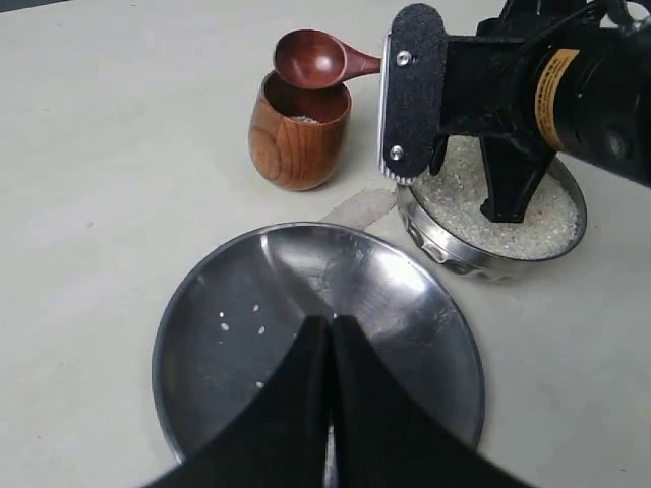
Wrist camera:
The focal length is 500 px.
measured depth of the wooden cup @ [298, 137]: 34.5 cm
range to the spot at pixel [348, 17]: 58.2 cm
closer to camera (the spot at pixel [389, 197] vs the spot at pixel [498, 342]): the spot at pixel [498, 342]
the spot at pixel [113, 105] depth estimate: 41.7 cm
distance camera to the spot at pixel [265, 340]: 31.8 cm
